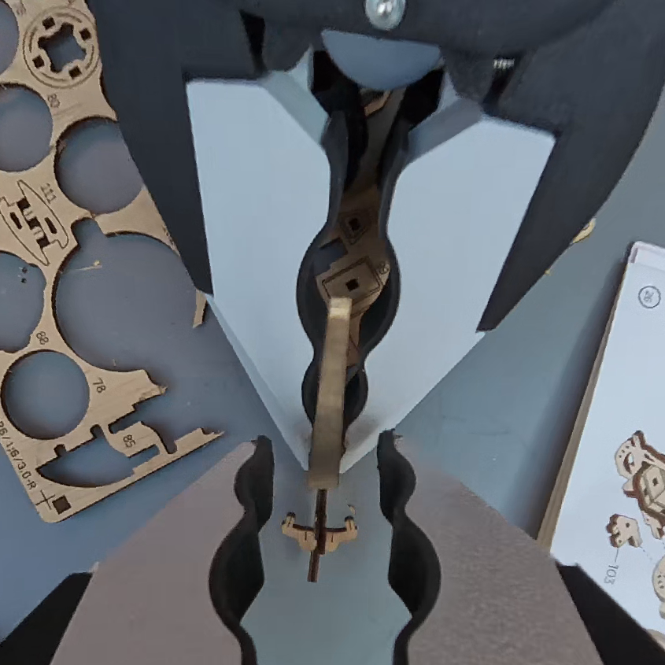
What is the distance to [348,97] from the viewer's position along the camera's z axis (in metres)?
0.163

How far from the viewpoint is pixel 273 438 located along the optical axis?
18.8 cm

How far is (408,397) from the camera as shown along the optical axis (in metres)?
0.151

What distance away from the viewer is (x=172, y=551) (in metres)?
0.093

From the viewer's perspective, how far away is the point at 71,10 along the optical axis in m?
0.213

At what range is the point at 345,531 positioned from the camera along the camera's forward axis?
172 mm

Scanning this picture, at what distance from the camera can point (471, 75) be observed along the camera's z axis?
0.376 feet
